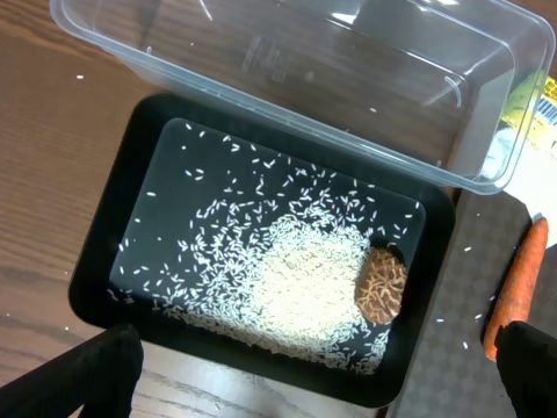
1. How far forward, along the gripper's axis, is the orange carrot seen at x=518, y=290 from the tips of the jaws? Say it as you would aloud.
one hundred ninety-seven millimetres
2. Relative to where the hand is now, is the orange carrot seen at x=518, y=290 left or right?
right
